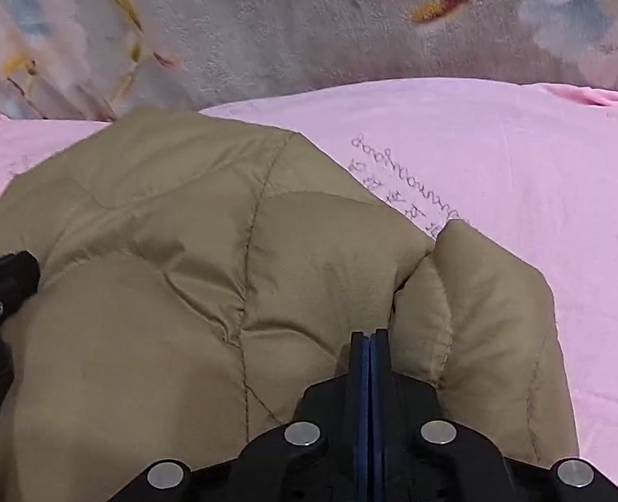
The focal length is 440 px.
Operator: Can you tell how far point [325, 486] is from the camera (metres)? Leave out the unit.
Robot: 0.069
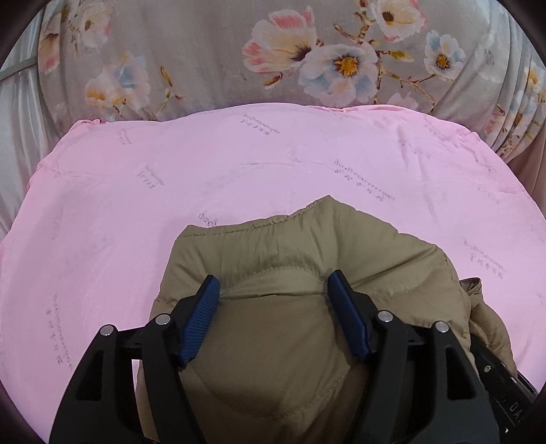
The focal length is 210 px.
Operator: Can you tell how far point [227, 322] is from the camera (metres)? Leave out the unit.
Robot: 0.101
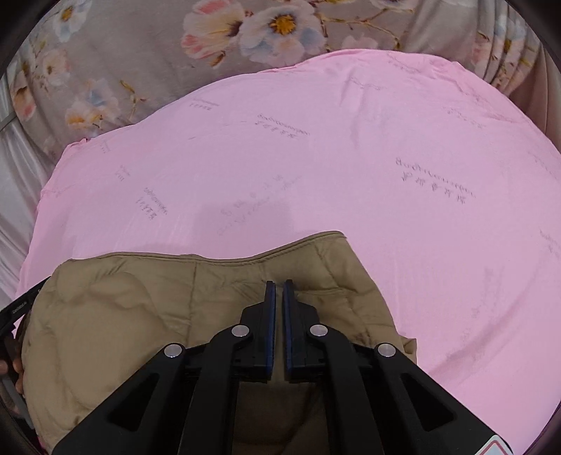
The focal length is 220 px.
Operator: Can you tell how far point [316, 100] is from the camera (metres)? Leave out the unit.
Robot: 0.316
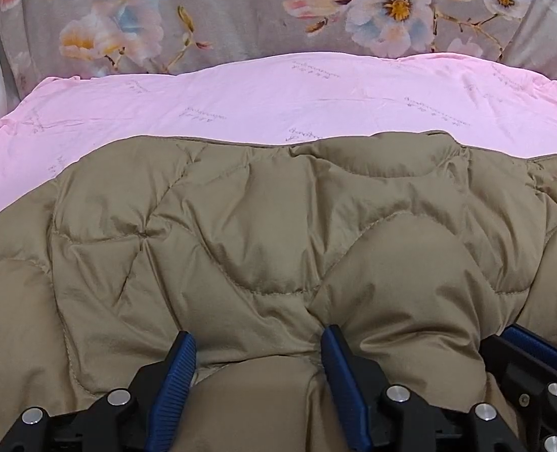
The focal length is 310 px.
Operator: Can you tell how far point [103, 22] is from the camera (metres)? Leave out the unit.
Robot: 0.517
